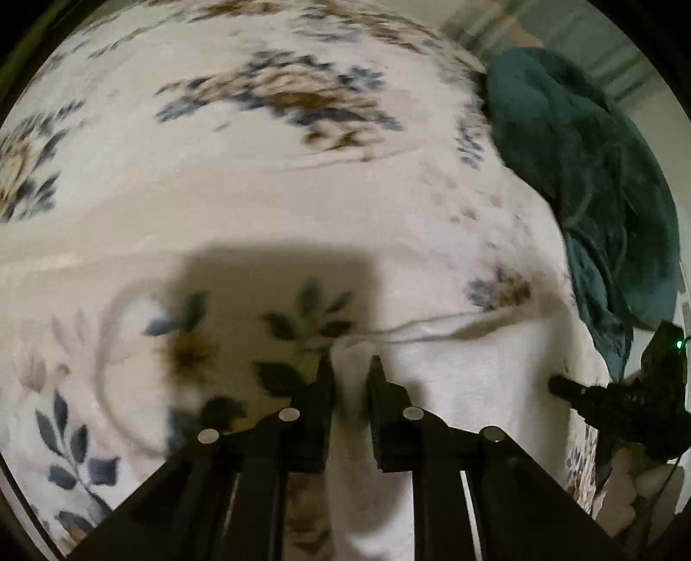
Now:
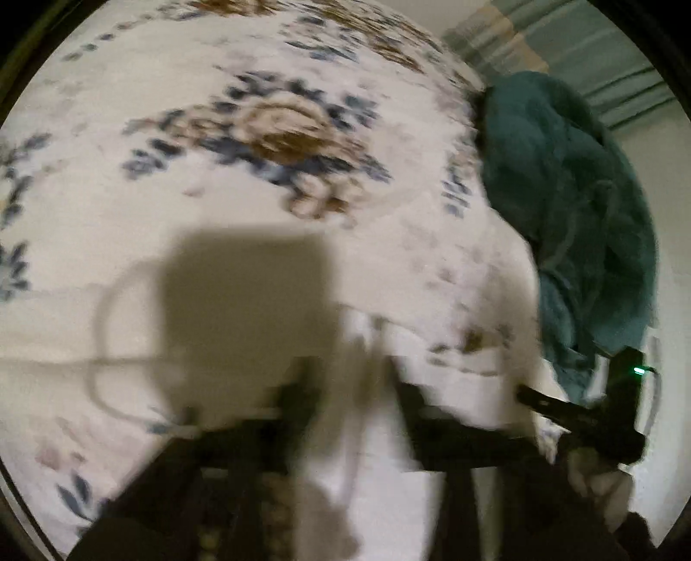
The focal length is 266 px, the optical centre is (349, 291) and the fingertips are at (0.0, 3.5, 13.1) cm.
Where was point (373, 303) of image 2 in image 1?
[397, 224]
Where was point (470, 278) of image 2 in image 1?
[494, 220]
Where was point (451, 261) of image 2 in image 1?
[472, 202]
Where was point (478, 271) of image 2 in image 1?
[501, 215]
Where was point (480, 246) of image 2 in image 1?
[499, 195]
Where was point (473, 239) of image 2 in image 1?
[491, 188]
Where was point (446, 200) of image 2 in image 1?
[459, 152]
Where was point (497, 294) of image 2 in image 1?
[524, 240]
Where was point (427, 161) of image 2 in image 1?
[436, 119]
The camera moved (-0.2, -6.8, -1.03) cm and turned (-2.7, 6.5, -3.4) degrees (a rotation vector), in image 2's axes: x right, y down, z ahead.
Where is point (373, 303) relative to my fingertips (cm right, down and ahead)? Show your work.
Match in image 1: (397, 224)
Lens distortion: small
Corrected for the turn = (397, 224) rotated by (2.7, -6.5, 3.4) degrees = (371, 214)
Shift in y = 214 - 303 = -89 px
Pixels from centre = 214 - 291 = -77 px
Depth = (focal length * move down - pixels from centre * move ahead) / shift = (266 * (-6.8) - (-77) * (-1.03)) / (-89) = (-1808.8 - 79.31) / (-89) = -1888.11 / (-89) = 21.2 cm
Right of the camera = (x - centre x) * depth / focal length = (373 - 349) * 21.2 / 266 = 1.9 cm
Down from the camera = (y - centre y) * depth / focal length = (303 - 291) * 21.2 / 266 = 1.0 cm
Offset = (right, down, depth) - fingertips = (1.9, 1.0, 21.2) - (0.0, 3.5, 13.1) = (1.9, -2.5, 8.1) cm
Between the fingers? no
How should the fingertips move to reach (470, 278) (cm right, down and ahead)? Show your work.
Match in image 1: (494, 220)
Lens distortion: too large to triangulate
Depth: about 28.2 cm
Right of the camera: about 13.8 cm
Down from the camera: about -1.4 cm
Offset = (right, down, depth) - fingertips = (13.8, -1.4, 28.2) - (0.0, 3.5, 13.1) = (13.8, -4.9, 15.1) cm
Between the fingers? no
